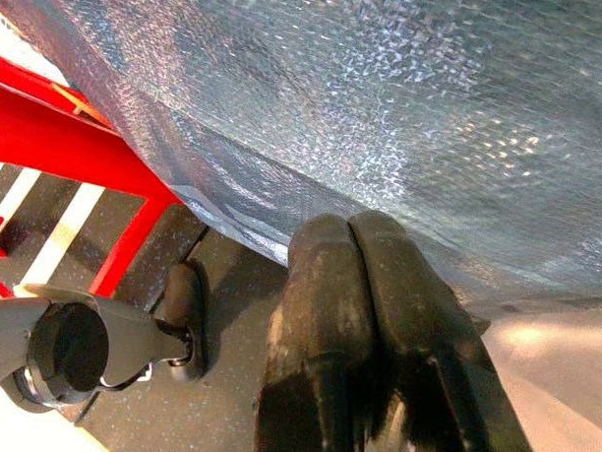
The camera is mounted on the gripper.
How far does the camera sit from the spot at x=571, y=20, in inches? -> Close to 3 inches.
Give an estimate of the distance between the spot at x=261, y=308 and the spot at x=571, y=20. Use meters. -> About 0.64 meters, straight-line.
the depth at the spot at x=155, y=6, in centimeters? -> About 14 centimeters from the camera.
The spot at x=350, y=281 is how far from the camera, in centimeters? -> That's 6 centimeters.
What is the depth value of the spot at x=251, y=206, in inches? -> The depth is 11 inches.
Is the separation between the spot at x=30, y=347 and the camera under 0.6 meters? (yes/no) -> yes
